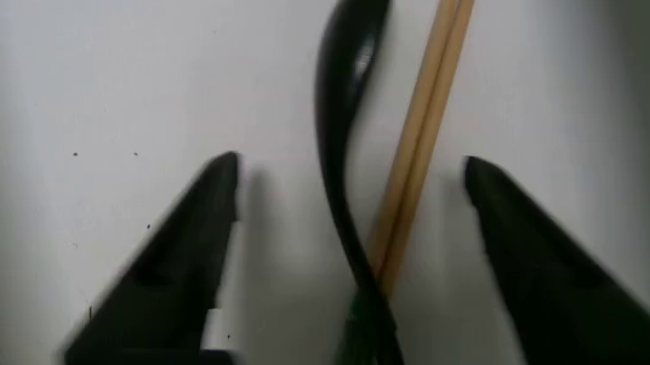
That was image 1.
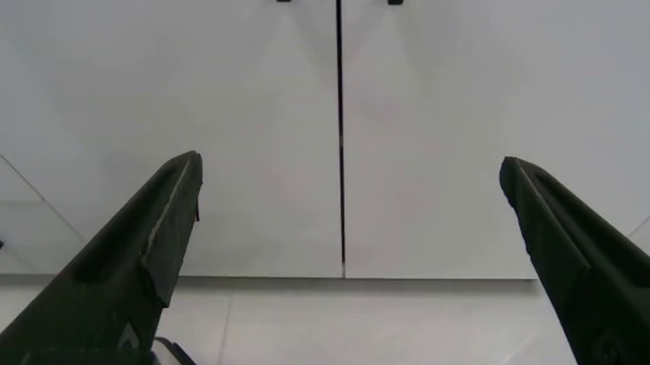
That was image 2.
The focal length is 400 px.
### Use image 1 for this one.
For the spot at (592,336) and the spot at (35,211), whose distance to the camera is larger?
the spot at (35,211)

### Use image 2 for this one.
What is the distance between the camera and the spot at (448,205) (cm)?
~48.7 centimeters

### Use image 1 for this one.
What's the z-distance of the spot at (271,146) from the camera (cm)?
~15.8 centimeters

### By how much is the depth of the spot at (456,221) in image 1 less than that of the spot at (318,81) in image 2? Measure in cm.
20.3 centimeters

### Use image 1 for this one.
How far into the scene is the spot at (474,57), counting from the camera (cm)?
~16.1 centimeters

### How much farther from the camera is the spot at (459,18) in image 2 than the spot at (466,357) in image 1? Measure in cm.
15.4 centimeters

